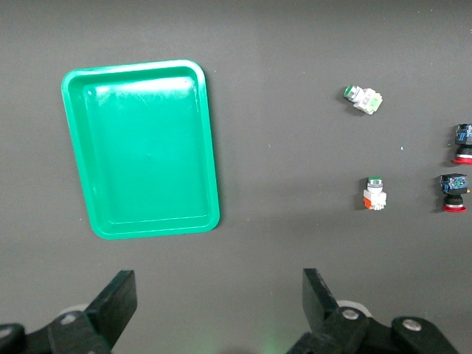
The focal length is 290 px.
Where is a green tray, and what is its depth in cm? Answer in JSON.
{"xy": [138, 117], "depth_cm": 55.6}
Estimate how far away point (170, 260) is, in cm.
62.9
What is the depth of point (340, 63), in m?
0.535
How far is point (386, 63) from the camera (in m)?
0.535
